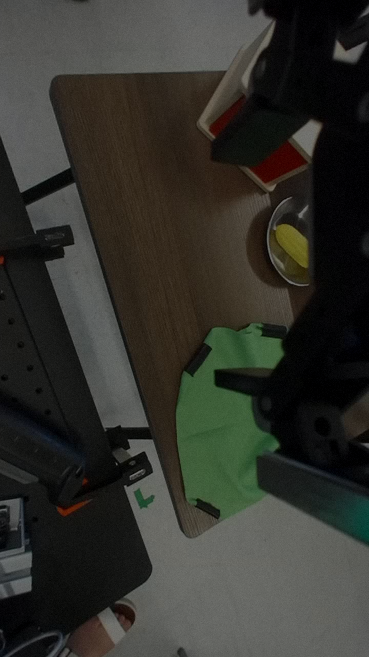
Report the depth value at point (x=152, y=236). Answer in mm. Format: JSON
{"value_mm": 496}

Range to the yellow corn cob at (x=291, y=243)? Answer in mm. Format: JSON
{"value_mm": 573}

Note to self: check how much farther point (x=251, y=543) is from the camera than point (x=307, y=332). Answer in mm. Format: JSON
{"value_mm": 1388}

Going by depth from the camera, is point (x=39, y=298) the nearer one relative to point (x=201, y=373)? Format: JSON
{"value": true}

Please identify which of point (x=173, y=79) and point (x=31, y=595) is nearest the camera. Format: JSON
{"value": "point (x=31, y=595)"}

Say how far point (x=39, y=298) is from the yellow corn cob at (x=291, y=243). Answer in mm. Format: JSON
{"value_mm": 373}

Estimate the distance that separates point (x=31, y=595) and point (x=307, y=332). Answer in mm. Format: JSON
{"value_mm": 483}

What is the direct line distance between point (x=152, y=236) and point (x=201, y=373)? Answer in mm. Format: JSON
{"value_mm": 203}

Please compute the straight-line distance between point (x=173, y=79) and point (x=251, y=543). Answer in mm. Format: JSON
{"value_mm": 1554}

